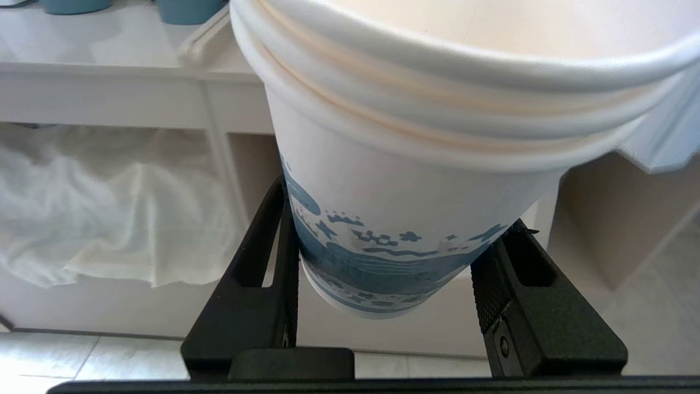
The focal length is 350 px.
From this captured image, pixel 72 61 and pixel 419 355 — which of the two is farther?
pixel 419 355

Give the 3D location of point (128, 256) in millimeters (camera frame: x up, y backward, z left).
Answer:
(-141, -832, 526)

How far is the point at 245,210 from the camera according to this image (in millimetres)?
689

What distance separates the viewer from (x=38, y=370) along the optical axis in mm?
1044

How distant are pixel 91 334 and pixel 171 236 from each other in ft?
1.965

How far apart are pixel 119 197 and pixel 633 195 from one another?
112.2 centimetres

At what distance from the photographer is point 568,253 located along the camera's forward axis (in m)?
0.888

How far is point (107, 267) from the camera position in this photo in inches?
32.69

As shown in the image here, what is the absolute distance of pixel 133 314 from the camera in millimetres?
1001

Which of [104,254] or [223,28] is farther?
[104,254]

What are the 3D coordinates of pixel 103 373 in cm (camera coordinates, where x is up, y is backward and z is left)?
(-50.0, -100.1, 70.5)

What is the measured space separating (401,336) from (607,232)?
1.882 feet

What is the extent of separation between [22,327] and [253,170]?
39.65 inches

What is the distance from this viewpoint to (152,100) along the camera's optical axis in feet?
1.752

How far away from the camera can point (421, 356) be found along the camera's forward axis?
107.8 centimetres

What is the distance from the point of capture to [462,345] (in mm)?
998

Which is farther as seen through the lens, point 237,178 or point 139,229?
point 139,229

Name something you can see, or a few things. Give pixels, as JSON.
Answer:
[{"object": "cup", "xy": [415, 180]}]
